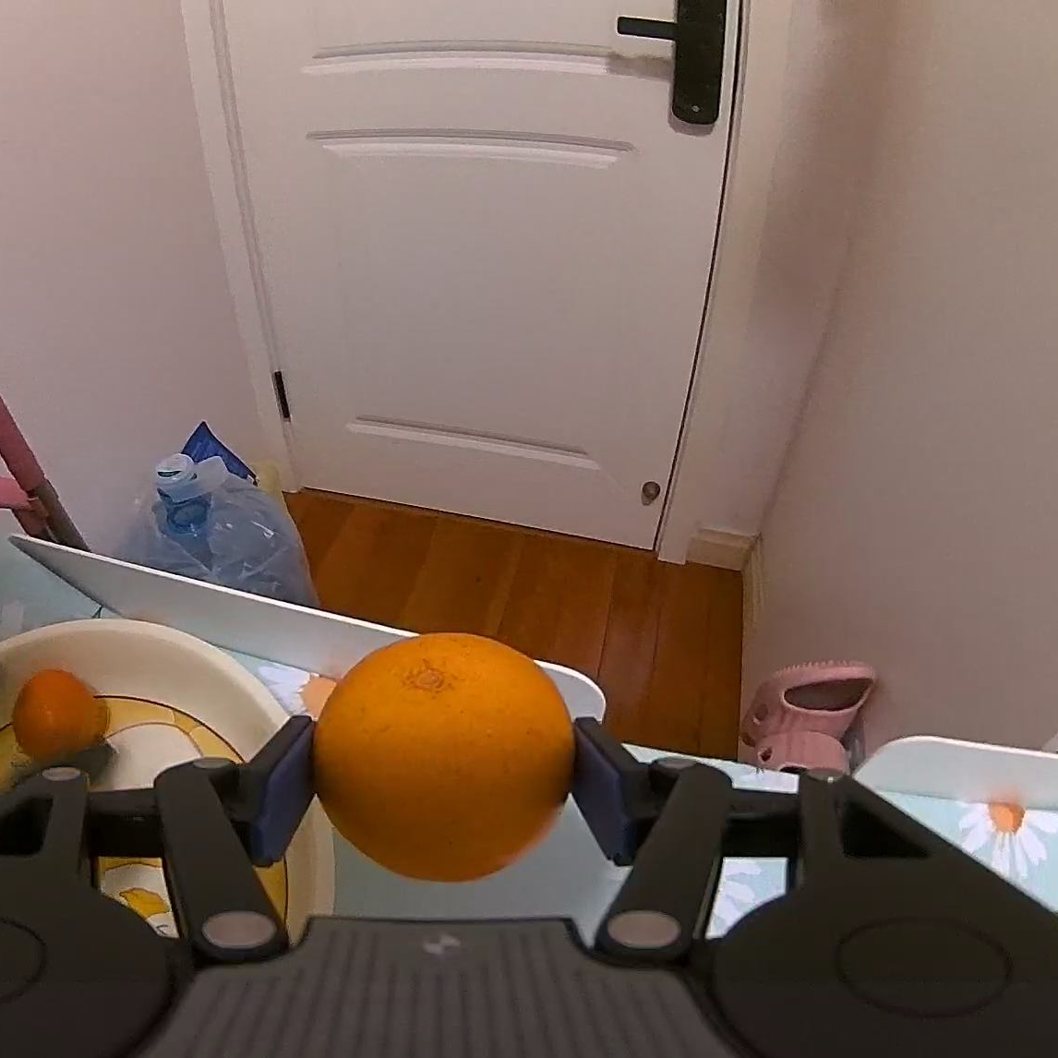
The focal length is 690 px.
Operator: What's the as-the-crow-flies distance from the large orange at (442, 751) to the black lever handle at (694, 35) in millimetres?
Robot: My estimate is 957 millimetres.
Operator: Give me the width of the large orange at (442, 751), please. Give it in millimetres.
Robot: I'd estimate 49 millimetres.
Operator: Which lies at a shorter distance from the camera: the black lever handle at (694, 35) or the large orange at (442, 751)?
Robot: It looks like the large orange is nearer.
